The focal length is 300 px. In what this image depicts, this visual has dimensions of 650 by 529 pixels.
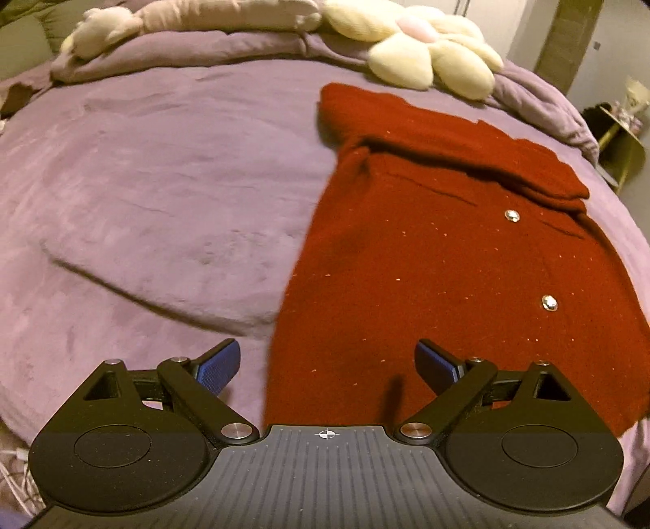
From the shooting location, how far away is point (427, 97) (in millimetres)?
566

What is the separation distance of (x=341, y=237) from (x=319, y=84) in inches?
17.14

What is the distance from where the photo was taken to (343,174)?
0.853ft

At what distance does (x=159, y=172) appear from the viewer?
0.876 feet

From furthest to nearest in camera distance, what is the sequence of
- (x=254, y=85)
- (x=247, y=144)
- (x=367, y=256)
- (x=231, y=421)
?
(x=254, y=85), (x=247, y=144), (x=367, y=256), (x=231, y=421)

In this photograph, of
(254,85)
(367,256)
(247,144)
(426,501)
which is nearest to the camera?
(426,501)

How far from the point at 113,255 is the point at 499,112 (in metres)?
0.88

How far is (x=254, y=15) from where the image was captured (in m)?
0.51

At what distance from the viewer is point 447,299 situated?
0.20m

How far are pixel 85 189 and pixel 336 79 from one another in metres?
0.51

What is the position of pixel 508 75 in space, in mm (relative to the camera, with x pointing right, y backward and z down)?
(540, -640, -569)

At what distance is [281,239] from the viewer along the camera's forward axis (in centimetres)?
23.4

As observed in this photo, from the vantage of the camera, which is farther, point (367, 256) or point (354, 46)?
point (354, 46)

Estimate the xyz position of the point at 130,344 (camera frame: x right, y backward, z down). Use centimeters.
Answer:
(-13.1, -16.9, 5.1)

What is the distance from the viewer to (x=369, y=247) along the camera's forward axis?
0.701 feet

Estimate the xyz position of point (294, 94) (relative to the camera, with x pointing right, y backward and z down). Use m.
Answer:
(-0.053, -0.449, -0.292)

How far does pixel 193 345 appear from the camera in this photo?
0.18 meters

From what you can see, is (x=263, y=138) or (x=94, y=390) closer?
(x=94, y=390)

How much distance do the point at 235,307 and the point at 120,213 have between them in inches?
5.66

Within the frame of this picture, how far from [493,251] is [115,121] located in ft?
1.71

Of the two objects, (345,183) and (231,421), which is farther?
(345,183)

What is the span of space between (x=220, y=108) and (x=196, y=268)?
0.985 feet

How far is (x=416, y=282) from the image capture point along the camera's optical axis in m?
0.21
